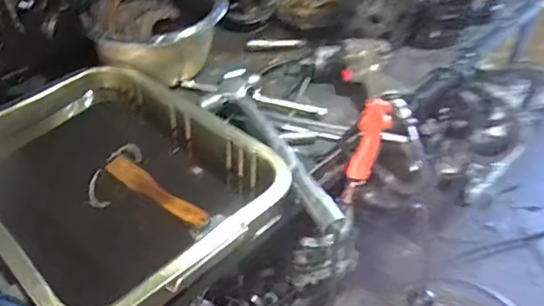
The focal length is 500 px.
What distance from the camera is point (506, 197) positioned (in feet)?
6.987

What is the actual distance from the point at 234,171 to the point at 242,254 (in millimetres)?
127

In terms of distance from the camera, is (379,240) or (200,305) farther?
(379,240)

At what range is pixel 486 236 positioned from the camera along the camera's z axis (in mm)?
1855

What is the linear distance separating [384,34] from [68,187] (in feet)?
2.448

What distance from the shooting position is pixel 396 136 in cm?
89.2

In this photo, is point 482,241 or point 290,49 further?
point 482,241

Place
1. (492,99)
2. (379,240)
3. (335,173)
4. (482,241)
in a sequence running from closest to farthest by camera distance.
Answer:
(335,173) < (492,99) < (379,240) < (482,241)

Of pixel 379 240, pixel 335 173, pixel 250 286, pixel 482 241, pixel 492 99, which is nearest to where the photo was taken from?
pixel 335 173

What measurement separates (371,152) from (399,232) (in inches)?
32.68

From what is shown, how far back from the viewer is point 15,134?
83.6 centimetres

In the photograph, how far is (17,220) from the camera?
94.3 cm

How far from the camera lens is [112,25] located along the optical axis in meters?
0.974

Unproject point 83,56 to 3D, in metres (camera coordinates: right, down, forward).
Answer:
(-0.419, -0.213, 1.033)

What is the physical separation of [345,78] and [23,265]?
0.686 meters

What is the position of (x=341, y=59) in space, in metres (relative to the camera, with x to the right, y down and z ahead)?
(0.126, -0.185, 1.022)

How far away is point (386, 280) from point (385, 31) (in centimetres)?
83.6

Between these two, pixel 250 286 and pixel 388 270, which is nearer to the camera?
pixel 250 286

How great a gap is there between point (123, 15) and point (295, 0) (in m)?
0.441

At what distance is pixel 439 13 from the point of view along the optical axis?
1161 mm

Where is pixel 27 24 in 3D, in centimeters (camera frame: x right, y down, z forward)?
(-44.4, -23.5, 83.0)

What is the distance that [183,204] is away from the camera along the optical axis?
0.709m

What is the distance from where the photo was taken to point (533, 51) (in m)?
2.692
